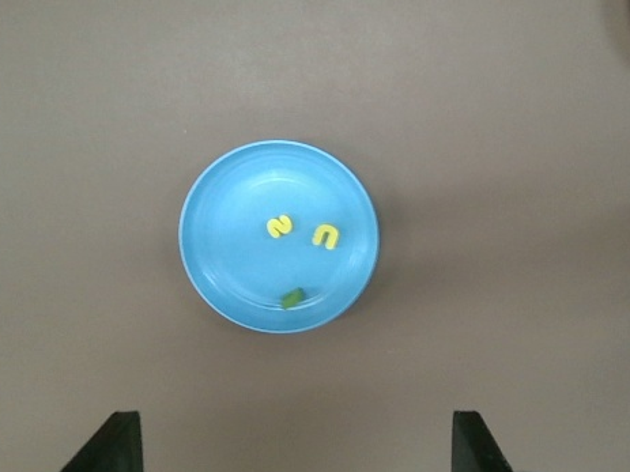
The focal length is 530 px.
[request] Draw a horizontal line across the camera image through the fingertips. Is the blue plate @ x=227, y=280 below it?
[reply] no
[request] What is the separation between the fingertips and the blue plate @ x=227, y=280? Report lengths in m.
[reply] 0.396
